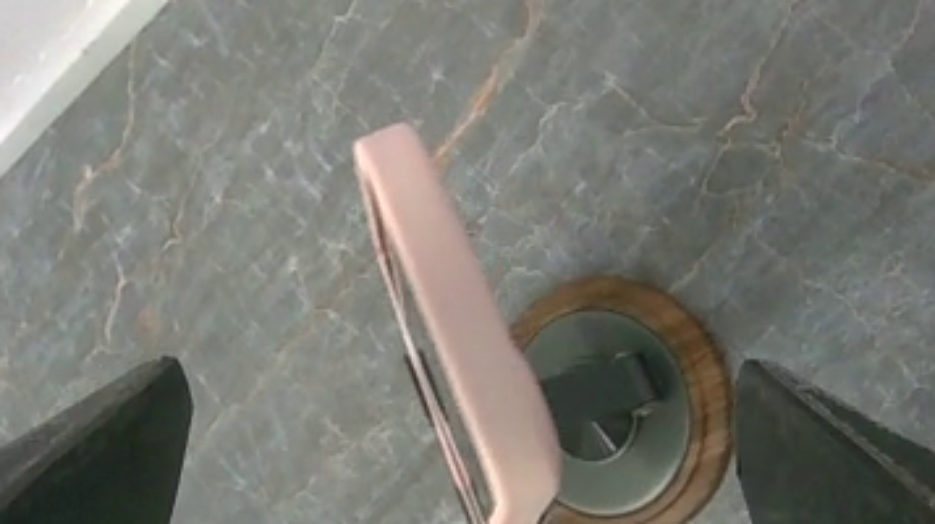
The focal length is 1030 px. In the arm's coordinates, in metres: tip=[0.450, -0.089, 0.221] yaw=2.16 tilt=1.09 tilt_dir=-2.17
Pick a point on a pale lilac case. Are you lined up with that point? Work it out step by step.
Pale lilac case: at (428, 258)
Spot straight below the gripper: (536, 380)
Offset right in the image ≈ -0.019 m
Offset up in the image ≈ 0.021 m
Image right, in the arm's axes = (cos(yaw), sin(yaw)) = (cos(2.16), sin(2.16)) = (-0.556, 0.831)
Image up, in the arm's axes = (-sin(yaw), cos(yaw)) = (-0.831, -0.556)
Move = offset right · image right + offset up · image up = -0.019 · (-0.556, 0.831) + 0.021 · (-0.831, -0.556) = (-0.007, -0.027) m
Goal = tip + move = (0.450, -0.089) + (-0.007, -0.027) = (0.443, -0.116) m
Length of the move = √((-0.007)² + (-0.027)²) = 0.028 m
Lined up (within 0.02 m)? 0.028 ≥ 0.02, so no
